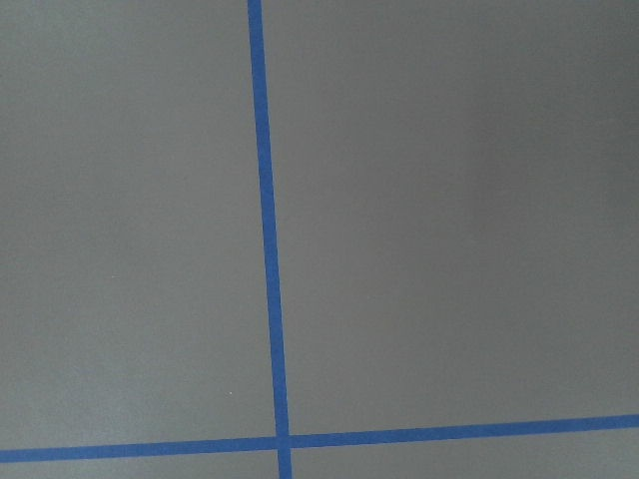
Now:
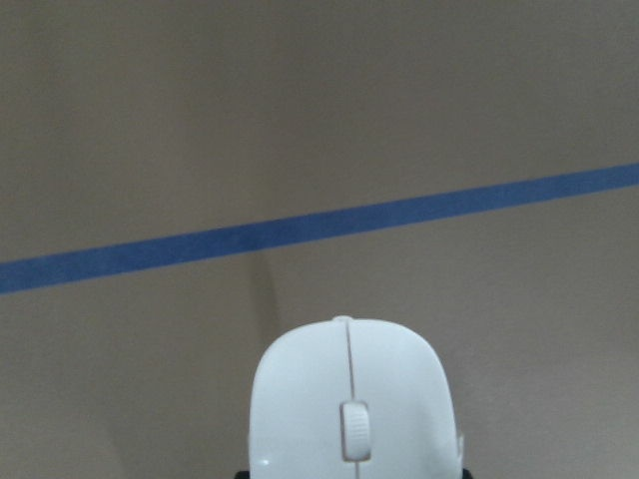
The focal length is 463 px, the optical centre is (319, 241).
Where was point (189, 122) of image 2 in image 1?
[509, 377]
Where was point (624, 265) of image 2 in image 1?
out of view
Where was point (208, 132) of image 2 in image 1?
[517, 381]
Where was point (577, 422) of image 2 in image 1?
out of view
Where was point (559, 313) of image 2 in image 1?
out of view
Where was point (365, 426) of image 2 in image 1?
out of view
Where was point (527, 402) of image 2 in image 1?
out of view
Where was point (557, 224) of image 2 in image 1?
out of view
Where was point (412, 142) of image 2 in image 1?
[617, 391]
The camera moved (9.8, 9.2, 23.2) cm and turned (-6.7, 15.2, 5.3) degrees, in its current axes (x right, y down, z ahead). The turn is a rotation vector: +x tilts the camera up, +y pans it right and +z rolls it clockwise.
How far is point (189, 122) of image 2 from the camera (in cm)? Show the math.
Match in image 1: (509, 377)
Lens distortion: small
With the camera's turn undone = (509, 377) rotated by (6.7, -15.2, -5.3) degrees = (382, 302)
Disparity in x = 382 − 189 = 193 px
Pixels from centre = 382 − 319 = 63 px
Depth = (focal length × move right − pixels from centre × move ahead) / disparity = (463 × 9.8 − 63 × 23.2) / 193 = (4537.4 − 1461.6) / 193 = 3075.8 / 193 = 15.9 cm
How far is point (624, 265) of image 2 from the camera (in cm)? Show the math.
Match in image 1: out of view, so can't triangulate
Estimated depth ≈ 21.7 cm
